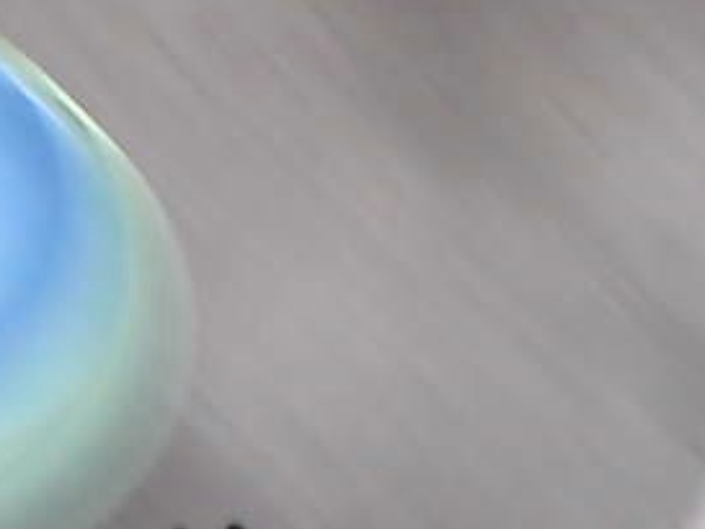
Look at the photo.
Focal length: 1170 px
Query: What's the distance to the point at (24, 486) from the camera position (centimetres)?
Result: About 35.0 cm
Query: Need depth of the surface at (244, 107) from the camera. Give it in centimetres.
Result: About 48.3 cm
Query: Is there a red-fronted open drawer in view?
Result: No, there is no red-fronted open drawer in view.
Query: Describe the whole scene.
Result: A rounded object with a blue middle and a pale green rim comes in from the left edge and is only partly in view. The rest of the photo is mostly a plain grey surface with streaks of motion blur. A tiny dark spot shows at the bottom edge.
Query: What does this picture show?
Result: It shows a smooth, rounded blue and pale green object, partly cut off, against a blurry grey surface.
